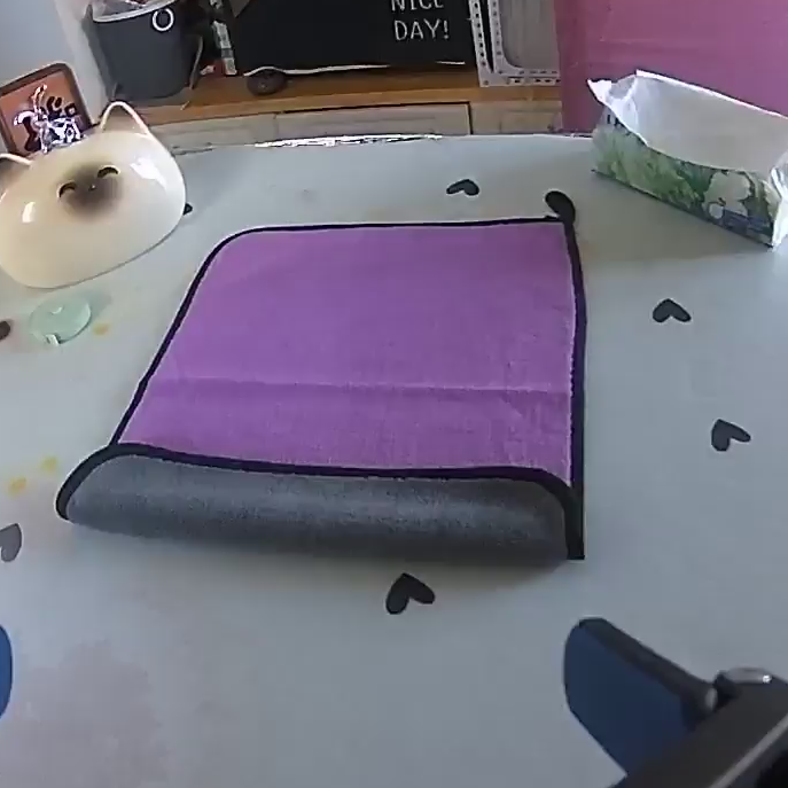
Hey, how wide's the grey underside at 496,522?
1) 6.7 cm
2) 4.4 cm
3) 10.2 cm
Answer:
2) 4.4 cm
In this image, which is closer: the white cat-shaped ceramic bowl or the tissue box?
1) the white cat-shaped ceramic bowl
2) the tissue box
Answer:
2) the tissue box
